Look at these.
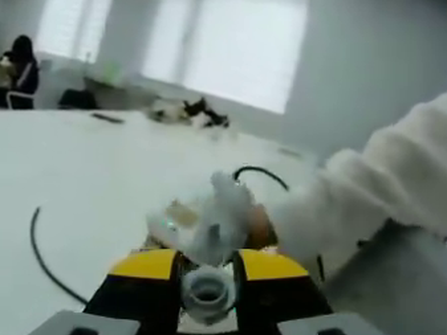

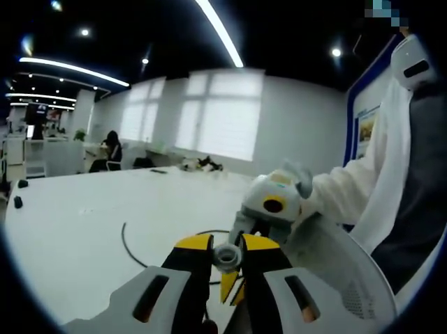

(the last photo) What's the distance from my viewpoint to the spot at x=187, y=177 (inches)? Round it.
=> Approximately 52 inches.
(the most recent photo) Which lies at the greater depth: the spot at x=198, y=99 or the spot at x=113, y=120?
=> The spot at x=113, y=120, it's more distant.
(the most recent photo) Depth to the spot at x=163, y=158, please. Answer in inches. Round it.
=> I'd estimate 88 inches.
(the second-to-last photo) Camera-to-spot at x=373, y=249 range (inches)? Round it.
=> That's 11 inches.
